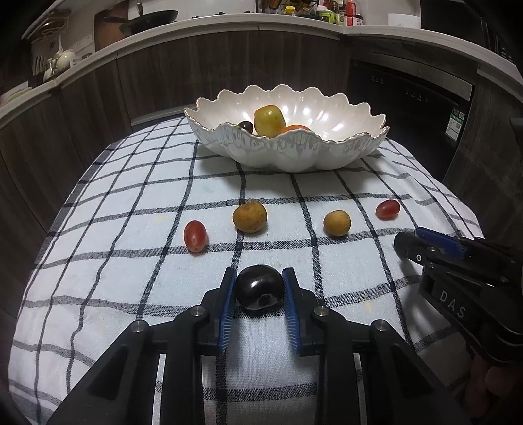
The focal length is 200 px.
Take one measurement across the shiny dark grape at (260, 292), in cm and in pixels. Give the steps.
Actual span ≈ 2.6 cm
Endpoints: (256, 264), (263, 309)
Apparent span = √((263 − 256)² + (309 − 264)²) = 46 px
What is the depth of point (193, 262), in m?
0.147
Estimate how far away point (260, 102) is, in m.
0.339
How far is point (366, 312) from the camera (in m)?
0.113
